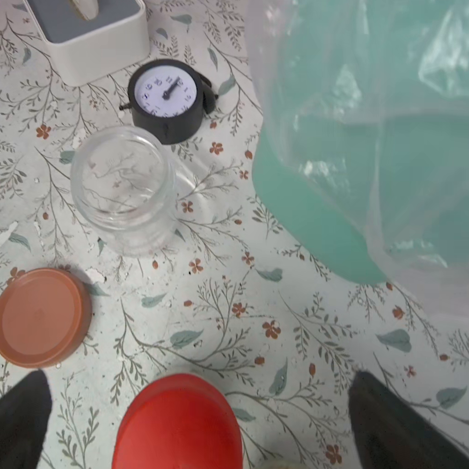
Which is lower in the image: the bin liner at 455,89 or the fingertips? the fingertips
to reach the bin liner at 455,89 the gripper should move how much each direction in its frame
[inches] right by 3.6, up by 3.0, forward by 2.2
